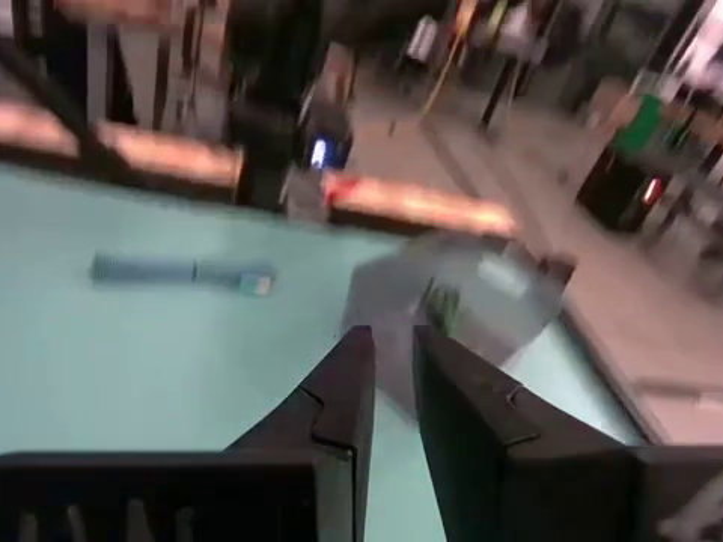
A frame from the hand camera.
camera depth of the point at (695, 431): 6 feet
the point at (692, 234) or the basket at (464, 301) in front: the basket at (464, 301)
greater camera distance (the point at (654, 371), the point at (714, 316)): the point at (714, 316)
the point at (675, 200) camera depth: 11 feet
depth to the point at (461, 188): 10 feet
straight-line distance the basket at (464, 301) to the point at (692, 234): 12 feet
